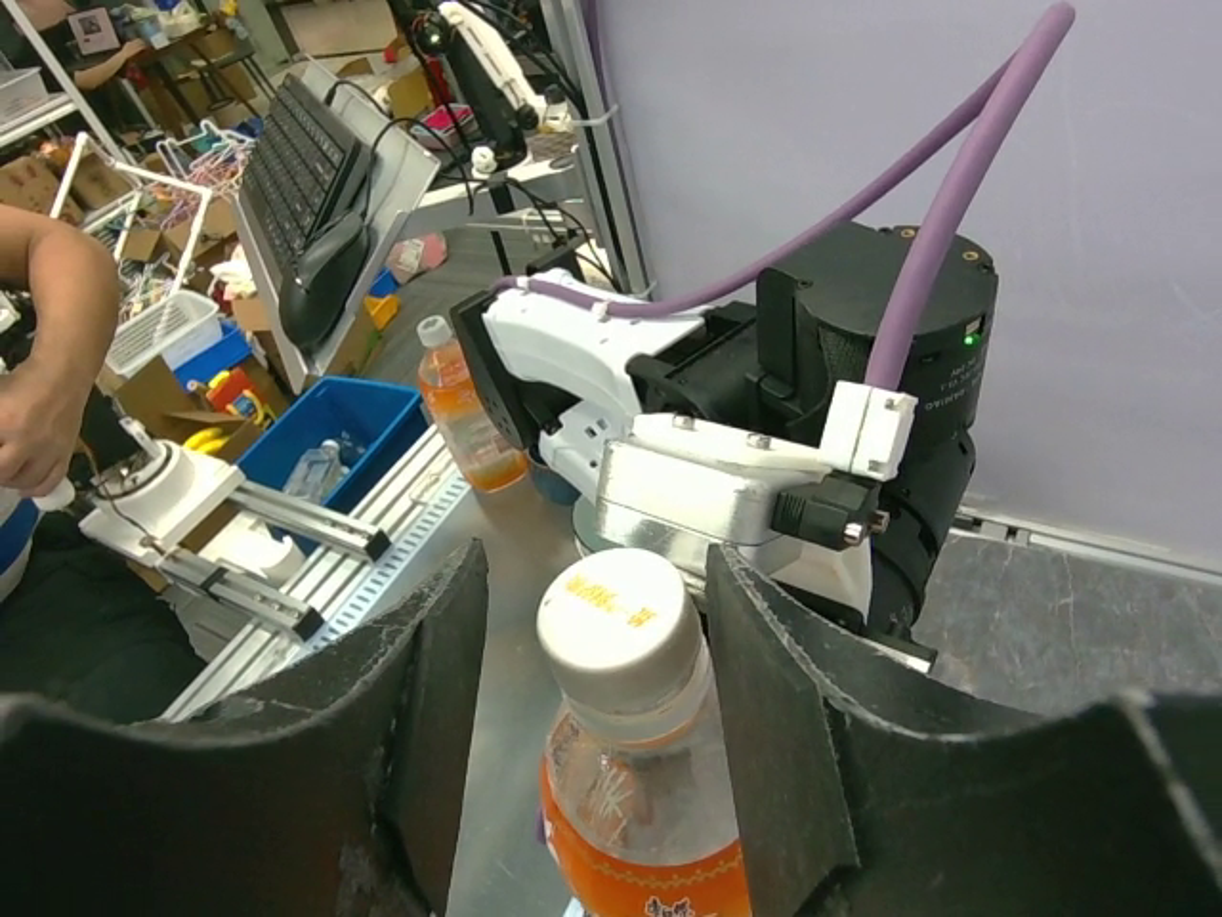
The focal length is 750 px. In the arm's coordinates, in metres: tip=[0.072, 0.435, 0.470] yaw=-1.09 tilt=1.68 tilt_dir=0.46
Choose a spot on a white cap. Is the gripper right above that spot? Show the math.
White cap: at (615, 616)
Spot straight below the gripper: (598, 564)
Offset right in the image ≈ 0.004 m
Offset up in the image ≈ -0.014 m
Image right, in the arm's axes = (cos(yaw), sin(yaw)) = (cos(-1.09), sin(-1.09)) = (0.462, -0.887)
Image up, in the arm's axes = (-sin(yaw), cos(yaw)) = (0.887, 0.462)
Move = offset right × image right + offset up × image up = 0.004 × (0.462, -0.887) + (-0.014) × (0.887, 0.462) = (-0.011, -0.010) m
Goal = tip + move = (0.072, 0.435) + (-0.011, -0.010) = (0.061, 0.425) m
Distance to move = √((-0.011)² + (-0.010)²) = 0.015 m
Lined up (within 0.02 m)? 0.015 < 0.02, so yes
